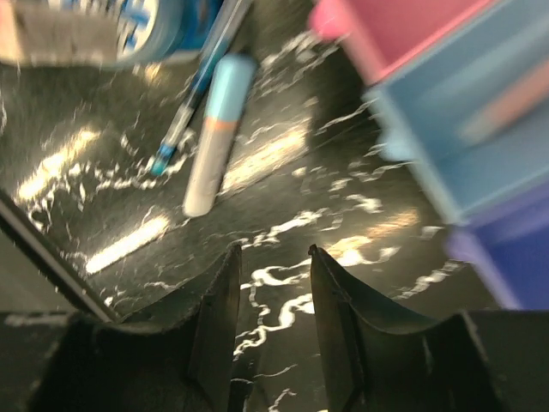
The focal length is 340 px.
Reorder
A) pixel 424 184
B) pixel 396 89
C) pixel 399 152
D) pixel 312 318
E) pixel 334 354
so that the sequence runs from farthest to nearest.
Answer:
pixel 312 318, pixel 424 184, pixel 396 89, pixel 399 152, pixel 334 354

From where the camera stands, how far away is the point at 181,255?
0.30 m

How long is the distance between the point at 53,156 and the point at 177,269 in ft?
0.47

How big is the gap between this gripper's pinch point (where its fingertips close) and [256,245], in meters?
0.13

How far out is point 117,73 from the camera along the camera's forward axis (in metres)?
0.24

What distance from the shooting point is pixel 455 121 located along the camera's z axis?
196mm

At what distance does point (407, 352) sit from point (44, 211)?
361 mm

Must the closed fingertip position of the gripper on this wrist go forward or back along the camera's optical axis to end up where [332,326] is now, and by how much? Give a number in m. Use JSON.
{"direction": "back", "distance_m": 0.060}

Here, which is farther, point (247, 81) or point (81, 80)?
point (81, 80)

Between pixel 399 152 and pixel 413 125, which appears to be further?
pixel 413 125

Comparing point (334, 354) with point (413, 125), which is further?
point (413, 125)

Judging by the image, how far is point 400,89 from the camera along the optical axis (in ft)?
0.66

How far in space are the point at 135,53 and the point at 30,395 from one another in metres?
0.17

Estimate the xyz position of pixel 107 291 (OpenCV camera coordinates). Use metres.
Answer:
(-0.175, 0.084, 0.343)

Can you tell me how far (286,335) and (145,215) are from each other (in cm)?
16.8

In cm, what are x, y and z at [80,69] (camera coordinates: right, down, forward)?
(-14.6, -10.4, 24.6)

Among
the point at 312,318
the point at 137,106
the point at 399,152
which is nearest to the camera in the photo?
the point at 399,152

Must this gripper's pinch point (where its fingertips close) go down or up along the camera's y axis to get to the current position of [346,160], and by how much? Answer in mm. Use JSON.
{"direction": "up", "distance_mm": 53}

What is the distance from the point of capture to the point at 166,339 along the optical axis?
5.2 centimetres

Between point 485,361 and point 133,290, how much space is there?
0.35 metres

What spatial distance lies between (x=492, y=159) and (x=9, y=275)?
45.4cm

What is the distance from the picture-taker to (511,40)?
6.69 inches

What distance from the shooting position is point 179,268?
30.7cm

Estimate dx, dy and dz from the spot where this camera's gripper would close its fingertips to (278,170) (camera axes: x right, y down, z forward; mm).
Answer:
(2, -48, 96)

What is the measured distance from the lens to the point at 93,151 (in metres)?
0.27

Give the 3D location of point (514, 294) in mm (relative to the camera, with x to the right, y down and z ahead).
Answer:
(136, 49, 191)

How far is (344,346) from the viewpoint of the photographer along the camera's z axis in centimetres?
7.3
